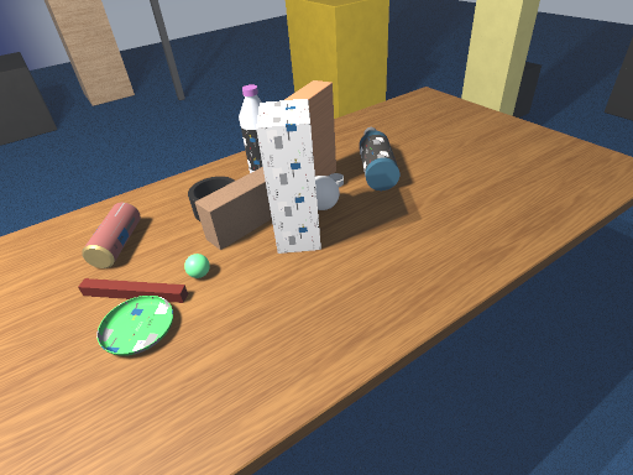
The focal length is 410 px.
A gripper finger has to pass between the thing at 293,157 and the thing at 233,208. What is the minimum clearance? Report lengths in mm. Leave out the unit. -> 19
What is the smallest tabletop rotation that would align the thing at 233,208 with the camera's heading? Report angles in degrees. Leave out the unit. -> 48
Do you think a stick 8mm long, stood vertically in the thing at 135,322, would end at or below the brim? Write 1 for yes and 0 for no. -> 1
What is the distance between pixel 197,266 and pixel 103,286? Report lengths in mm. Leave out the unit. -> 151
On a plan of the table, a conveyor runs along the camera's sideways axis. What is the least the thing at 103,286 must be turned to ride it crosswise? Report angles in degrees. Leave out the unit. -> 78
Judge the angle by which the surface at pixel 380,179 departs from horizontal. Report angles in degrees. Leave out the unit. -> 90
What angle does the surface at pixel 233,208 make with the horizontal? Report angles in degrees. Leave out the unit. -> 89
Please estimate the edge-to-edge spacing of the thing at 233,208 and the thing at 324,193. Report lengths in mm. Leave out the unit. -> 19
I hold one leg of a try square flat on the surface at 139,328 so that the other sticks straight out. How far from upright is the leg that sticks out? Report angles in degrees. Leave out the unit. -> 0
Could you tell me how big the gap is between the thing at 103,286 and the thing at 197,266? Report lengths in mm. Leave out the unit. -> 24
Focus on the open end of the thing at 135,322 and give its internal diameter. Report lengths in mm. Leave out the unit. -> 104
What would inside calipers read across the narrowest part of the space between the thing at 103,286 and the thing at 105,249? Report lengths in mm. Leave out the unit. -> 41
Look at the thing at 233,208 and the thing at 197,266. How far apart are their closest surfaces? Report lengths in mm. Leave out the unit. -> 44
